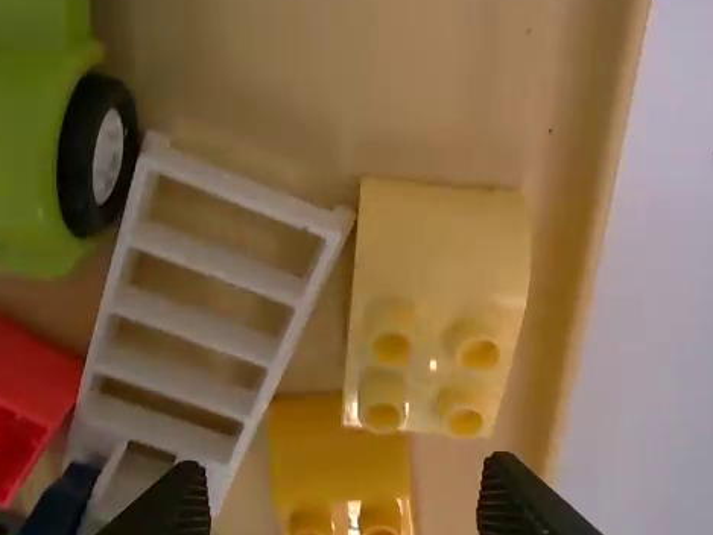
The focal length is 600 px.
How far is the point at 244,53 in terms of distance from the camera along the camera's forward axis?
109 mm

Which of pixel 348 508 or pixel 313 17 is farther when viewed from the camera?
pixel 348 508

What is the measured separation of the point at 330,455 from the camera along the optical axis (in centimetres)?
13.5

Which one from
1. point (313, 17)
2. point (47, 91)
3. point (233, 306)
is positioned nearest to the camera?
point (47, 91)

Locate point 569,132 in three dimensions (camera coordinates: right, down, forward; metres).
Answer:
(0.040, -0.026, 0.114)

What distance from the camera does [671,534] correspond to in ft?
0.559

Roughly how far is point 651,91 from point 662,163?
1.5 centimetres

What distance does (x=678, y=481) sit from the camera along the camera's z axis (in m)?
0.160

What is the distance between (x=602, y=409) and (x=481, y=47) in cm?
9.5

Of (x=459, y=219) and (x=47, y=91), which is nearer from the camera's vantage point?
(x=47, y=91)

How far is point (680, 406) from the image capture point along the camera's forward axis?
0.487 ft

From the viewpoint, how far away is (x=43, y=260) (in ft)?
0.329

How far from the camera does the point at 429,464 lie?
155 mm

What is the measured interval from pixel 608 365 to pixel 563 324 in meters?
0.023

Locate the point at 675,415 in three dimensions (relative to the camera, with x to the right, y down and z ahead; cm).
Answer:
(8.0, 3.7, 15.0)

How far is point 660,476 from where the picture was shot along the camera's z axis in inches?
6.30

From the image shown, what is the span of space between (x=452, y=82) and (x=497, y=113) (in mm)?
10

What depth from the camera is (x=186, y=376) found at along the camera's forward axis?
130 millimetres

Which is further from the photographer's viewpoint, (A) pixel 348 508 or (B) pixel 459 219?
(A) pixel 348 508

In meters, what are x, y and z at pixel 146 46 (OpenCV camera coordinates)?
(-0.039, -0.041, 0.109)

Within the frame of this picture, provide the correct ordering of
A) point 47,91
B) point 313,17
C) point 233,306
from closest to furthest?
point 47,91 < point 313,17 < point 233,306

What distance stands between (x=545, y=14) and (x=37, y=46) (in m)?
0.082

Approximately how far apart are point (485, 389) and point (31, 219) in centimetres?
8.6
